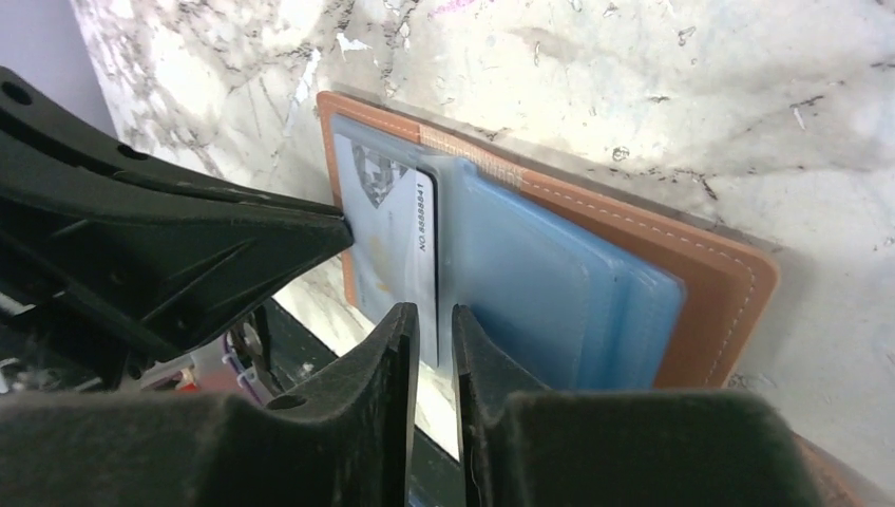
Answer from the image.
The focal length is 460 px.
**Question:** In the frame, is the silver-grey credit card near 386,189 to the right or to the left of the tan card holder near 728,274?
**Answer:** Left.

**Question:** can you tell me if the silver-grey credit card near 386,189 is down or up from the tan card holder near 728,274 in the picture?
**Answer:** Up.

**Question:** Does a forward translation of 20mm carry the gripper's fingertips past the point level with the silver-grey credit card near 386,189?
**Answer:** No.

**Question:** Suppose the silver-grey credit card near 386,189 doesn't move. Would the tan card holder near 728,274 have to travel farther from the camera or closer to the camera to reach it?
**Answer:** Farther.

